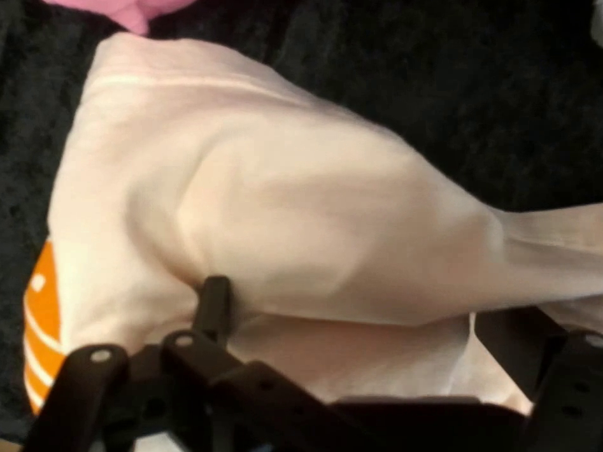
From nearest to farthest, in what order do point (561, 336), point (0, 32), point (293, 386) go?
point (293, 386) → point (561, 336) → point (0, 32)

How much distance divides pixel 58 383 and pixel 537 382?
12.0 cm

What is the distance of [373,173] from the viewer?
0.146 meters

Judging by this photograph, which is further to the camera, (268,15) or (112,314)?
(268,15)

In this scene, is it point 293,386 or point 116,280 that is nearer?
point 293,386

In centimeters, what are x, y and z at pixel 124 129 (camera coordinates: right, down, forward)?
(-5.5, -3.0, 14.2)

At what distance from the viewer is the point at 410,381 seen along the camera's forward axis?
0.503 feet

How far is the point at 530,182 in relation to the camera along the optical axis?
190 millimetres

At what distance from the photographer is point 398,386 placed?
0.499 feet

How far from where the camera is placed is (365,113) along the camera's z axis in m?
0.172

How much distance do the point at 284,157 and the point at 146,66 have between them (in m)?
0.054

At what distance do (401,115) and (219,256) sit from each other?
0.279 feet

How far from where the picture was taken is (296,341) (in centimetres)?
15.1

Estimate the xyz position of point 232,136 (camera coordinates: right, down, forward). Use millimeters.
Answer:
(-21, -27, 142)

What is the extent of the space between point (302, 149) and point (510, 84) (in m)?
0.085

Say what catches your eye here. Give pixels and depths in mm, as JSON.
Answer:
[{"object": "peach cloth", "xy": [290, 209], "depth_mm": 144}]

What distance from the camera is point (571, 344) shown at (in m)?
0.119

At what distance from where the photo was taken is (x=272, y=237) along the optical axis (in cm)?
14.4
